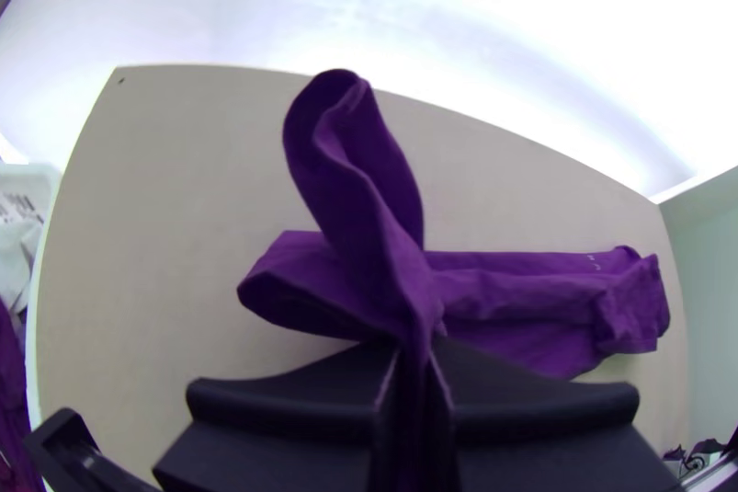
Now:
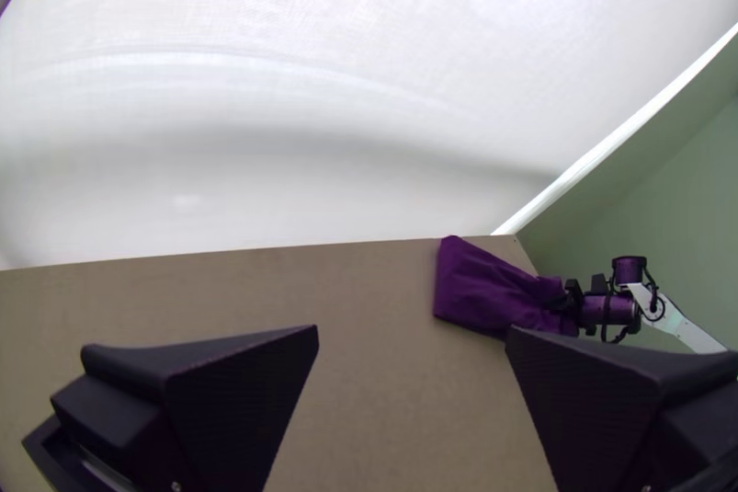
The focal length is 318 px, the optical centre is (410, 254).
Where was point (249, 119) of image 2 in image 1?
[566, 41]
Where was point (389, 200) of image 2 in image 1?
[593, 142]
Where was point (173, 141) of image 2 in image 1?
[509, 28]
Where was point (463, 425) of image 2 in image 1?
hidden
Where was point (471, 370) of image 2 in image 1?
hidden
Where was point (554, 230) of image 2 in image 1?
hidden
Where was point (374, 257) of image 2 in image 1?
[594, 179]
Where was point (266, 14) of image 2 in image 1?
out of view
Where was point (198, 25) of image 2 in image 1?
out of view
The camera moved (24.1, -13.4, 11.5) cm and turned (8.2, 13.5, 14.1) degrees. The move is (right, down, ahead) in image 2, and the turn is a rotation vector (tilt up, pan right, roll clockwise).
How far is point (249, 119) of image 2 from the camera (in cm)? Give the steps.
In image 1: (566, 41)
Lens distortion: too large to triangulate
Estimated depth ≈ 30.1 cm
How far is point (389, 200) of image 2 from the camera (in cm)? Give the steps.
In image 1: (593, 142)
Lens distortion: too large to triangulate
Estimated depth ≈ 60.7 cm
